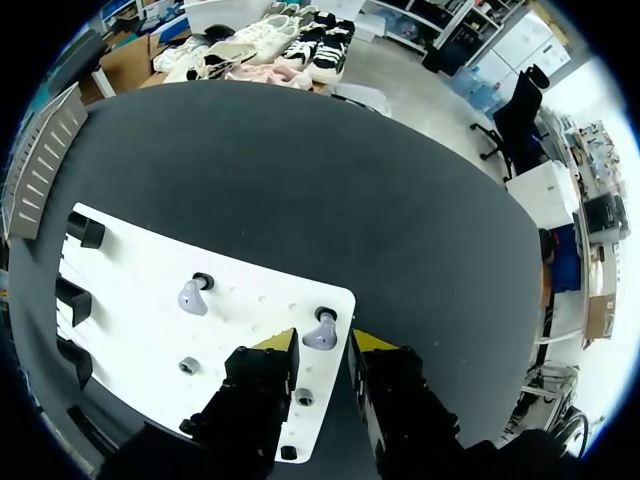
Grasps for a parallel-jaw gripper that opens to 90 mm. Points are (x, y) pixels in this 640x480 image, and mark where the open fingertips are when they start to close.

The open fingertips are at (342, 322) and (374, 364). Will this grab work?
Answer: No

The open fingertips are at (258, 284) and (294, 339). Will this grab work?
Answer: No

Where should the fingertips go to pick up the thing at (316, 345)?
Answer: [[299, 306], [333, 351]]

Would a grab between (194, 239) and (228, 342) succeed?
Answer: Yes

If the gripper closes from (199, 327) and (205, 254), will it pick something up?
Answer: Yes

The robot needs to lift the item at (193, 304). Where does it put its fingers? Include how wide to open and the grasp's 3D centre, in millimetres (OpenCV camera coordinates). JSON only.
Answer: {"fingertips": [[179, 290], [233, 293]], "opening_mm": 37, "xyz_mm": [-72, 25, 112]}

